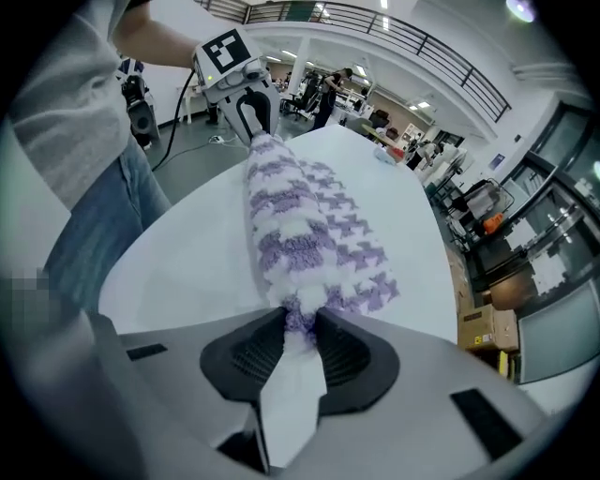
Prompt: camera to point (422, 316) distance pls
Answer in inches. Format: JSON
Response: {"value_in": 7.6}

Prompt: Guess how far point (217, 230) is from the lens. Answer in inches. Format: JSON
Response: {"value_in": 7.0}

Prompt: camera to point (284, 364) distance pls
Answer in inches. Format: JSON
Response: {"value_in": 4.7}

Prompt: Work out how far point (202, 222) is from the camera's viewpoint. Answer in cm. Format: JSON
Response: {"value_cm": 17.6}

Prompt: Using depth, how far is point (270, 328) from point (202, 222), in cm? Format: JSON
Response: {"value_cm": 17.3}

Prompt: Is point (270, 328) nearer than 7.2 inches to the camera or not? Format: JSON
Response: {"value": true}

